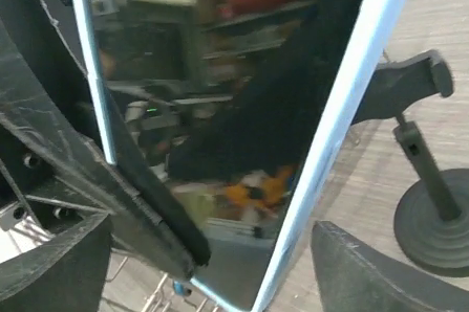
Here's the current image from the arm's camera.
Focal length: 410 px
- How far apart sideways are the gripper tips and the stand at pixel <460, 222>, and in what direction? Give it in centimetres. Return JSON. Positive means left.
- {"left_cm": -22.7}
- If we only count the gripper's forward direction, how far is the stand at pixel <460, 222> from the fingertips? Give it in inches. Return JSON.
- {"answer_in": 5.1}
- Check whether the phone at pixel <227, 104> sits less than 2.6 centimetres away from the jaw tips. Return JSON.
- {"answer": false}
